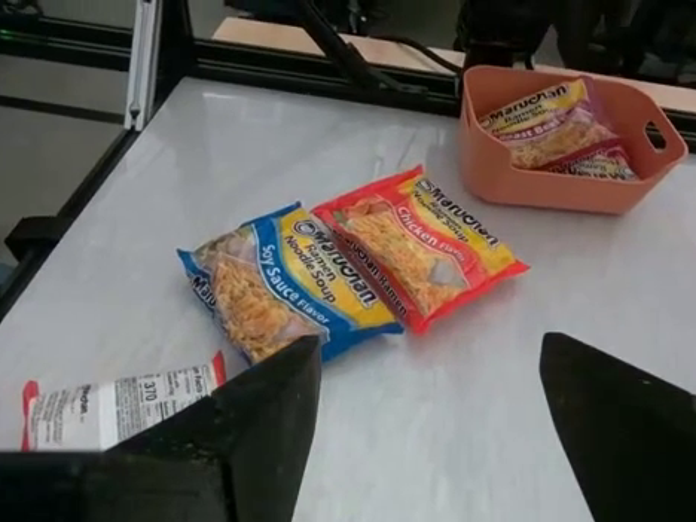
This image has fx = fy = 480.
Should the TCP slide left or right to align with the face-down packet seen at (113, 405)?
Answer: left
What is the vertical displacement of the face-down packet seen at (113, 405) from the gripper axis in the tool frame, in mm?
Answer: down: 104 millimetres
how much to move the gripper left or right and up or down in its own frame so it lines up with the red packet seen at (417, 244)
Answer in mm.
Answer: right: 16 millimetres and down: 59 millimetres
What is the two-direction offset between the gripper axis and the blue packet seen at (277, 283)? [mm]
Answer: left: 84 millimetres and down: 72 millimetres
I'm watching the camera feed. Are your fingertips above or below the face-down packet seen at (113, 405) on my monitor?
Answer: above
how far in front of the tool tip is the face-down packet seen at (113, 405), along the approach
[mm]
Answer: approx. 120 millimetres
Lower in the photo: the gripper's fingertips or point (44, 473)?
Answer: point (44, 473)
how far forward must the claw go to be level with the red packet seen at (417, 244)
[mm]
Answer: approx. 265 millimetres
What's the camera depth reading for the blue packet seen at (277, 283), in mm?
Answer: approx. 337 millimetres
